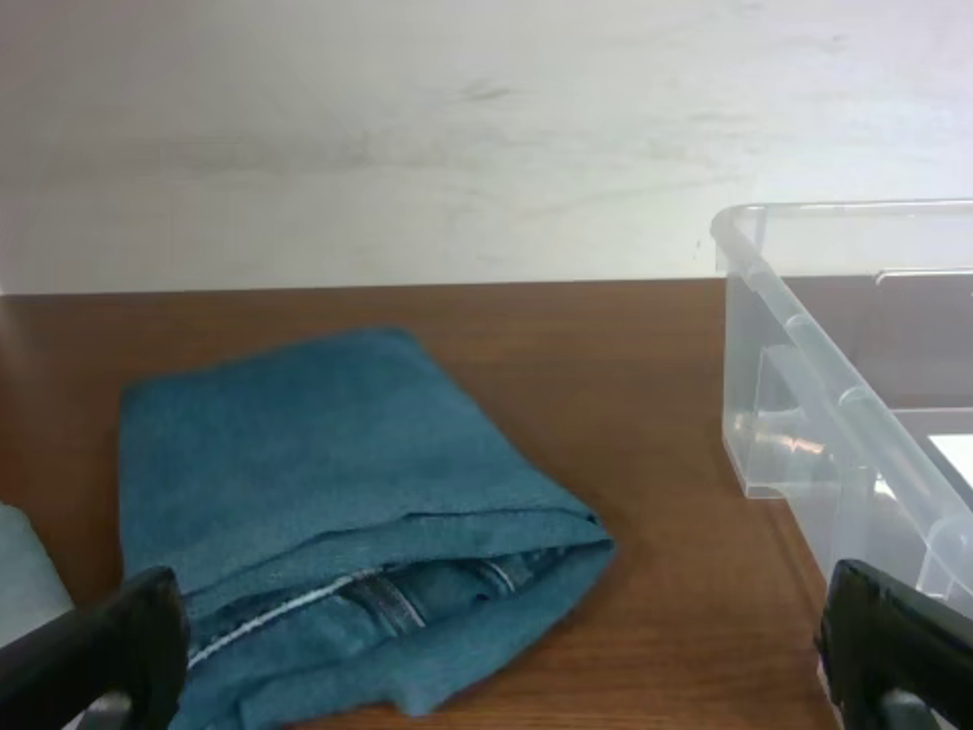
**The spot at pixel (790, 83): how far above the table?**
around 0.170 metres

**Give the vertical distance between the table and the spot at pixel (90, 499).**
around 0.000 metres

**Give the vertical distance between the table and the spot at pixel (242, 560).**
around 0.065 metres

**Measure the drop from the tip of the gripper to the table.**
around 0.173 metres

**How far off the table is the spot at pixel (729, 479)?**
around 0.000 metres

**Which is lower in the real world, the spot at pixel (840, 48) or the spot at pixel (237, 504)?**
the spot at pixel (237, 504)

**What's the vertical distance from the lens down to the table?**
around 0.250 metres

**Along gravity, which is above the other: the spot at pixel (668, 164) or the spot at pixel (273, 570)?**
the spot at pixel (668, 164)

